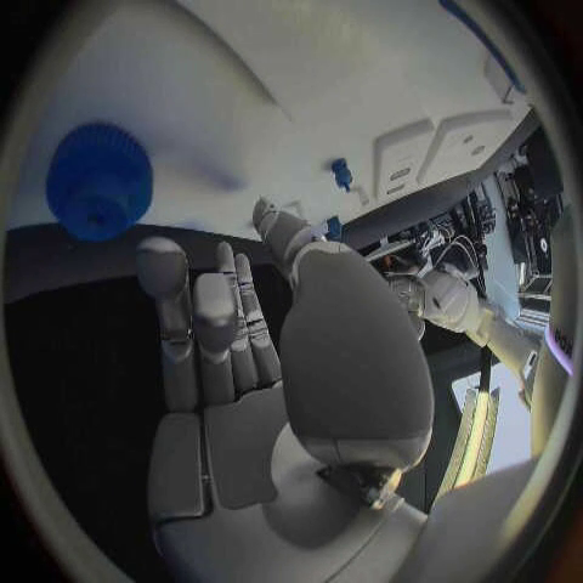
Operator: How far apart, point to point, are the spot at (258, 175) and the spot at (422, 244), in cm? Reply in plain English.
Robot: Close to 162 centimetres.
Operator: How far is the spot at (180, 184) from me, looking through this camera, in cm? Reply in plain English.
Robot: I'd estimate 8 centimetres.
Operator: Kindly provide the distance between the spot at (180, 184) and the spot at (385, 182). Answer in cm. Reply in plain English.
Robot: That's roughly 19 centimetres.
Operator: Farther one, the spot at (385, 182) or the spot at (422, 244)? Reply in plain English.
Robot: My answer is the spot at (422, 244).
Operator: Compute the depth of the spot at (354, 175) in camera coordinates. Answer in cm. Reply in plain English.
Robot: Estimated at 14 centimetres.
